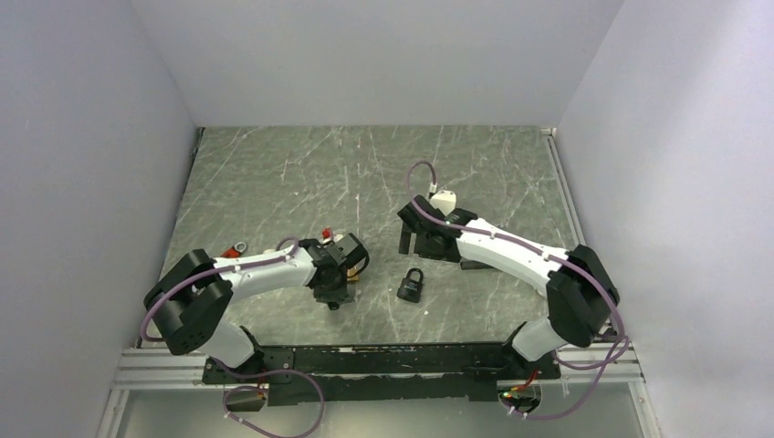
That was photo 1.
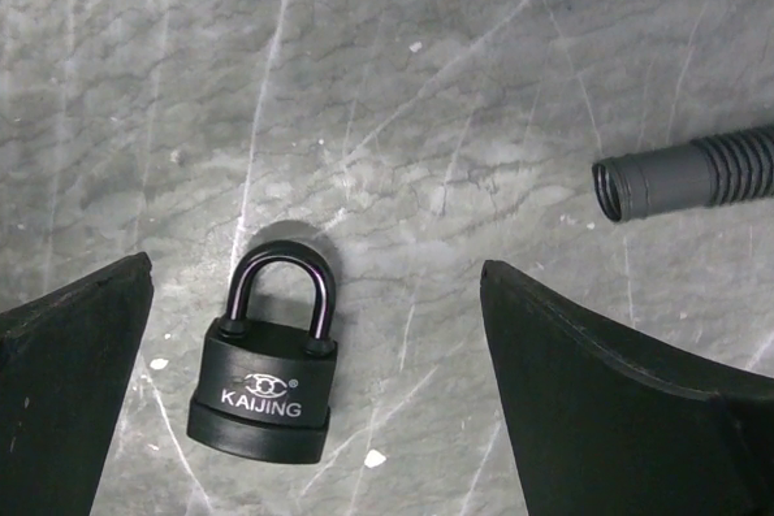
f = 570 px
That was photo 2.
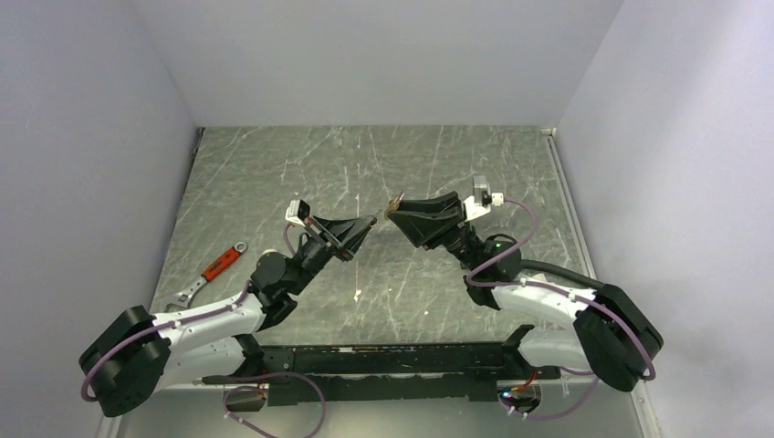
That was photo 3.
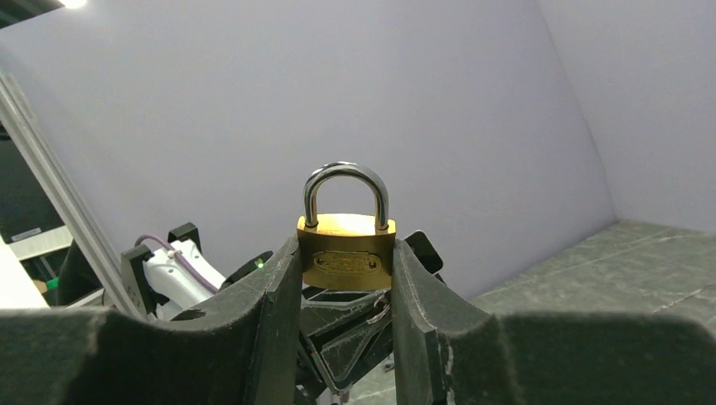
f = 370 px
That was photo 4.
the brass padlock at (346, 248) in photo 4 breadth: 3.7 cm
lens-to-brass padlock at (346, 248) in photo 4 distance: 13.4 cm
